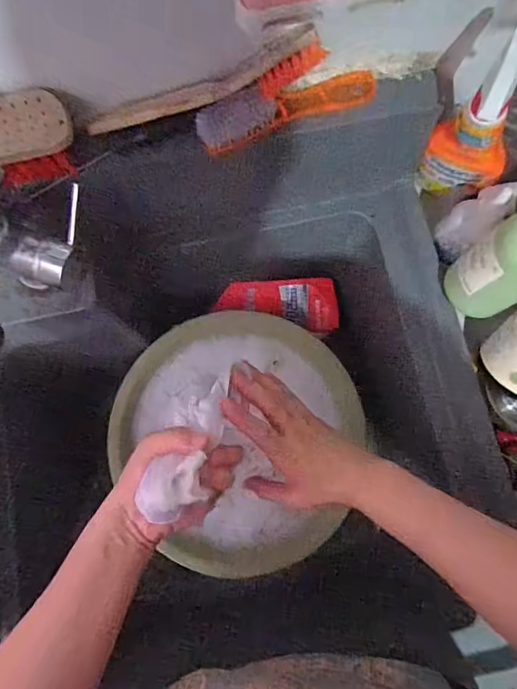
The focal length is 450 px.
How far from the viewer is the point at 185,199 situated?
1.782 feet

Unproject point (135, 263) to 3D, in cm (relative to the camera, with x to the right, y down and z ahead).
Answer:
(-15.5, -10.2, 56.4)

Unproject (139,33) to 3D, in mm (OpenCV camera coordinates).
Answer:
(-112, -291, 418)

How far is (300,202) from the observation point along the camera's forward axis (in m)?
0.580

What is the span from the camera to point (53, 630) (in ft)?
1.110

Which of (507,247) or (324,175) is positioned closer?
(507,247)

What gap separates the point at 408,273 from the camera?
56.8cm

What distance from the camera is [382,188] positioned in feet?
1.832

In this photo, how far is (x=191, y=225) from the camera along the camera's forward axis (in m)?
0.573

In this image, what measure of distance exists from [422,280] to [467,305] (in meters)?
0.063

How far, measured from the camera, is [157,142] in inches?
18.63

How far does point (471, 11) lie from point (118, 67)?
13.86 inches

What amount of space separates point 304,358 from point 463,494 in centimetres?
27.3

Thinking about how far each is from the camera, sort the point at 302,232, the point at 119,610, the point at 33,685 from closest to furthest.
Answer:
the point at 33,685 < the point at 119,610 < the point at 302,232

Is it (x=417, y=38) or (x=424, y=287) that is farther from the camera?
(x=424, y=287)

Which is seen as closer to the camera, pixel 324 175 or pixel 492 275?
pixel 492 275

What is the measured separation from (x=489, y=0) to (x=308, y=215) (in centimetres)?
27.9

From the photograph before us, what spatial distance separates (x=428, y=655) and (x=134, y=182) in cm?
61.0

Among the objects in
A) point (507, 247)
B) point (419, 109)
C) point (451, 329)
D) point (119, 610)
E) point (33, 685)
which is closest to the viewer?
point (33, 685)

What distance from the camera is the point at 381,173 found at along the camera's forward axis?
54.5 cm

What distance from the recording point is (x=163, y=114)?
0.442 m

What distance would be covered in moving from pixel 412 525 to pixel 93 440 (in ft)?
1.348

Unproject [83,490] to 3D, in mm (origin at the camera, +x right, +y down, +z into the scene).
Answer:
(-228, 190, 585)
